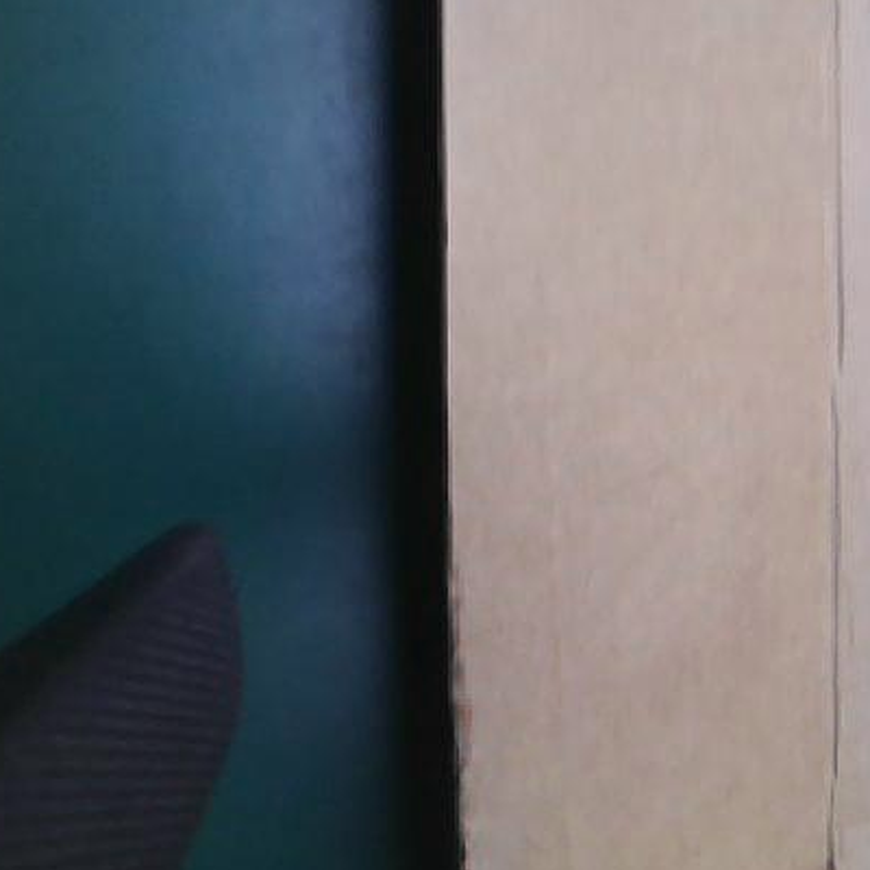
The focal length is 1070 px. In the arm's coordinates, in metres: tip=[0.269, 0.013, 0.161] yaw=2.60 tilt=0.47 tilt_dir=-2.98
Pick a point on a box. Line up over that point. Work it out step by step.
Box: pixel (640, 386)
Spot straight below the gripper: (418, 446)
Error right in the picture ≈ 0.046 m
Error up in the picture ≈ 0.008 m
Picture right, in the arm's axes = (cos(yaw), sin(yaw)) = (cos(2.60), sin(2.60)) = (-0.857, 0.516)
Picture up, in the arm's axes = (-sin(yaw), cos(yaw)) = (-0.516, -0.857)
Move = error right × picture right + error up × picture up = 0.046 × (-0.857, 0.516) + 0.008 × (-0.516, -0.857) = (-0.044, 0.017) m
Goal = tip + move = (0.269, 0.013) + (-0.044, 0.017) = (0.225, 0.030) m
Distance to move = √((-0.044)² + 0.017²) = 0.047 m
Lined up already (within 0.02 m)? 0.047 ≥ 0.02, so no
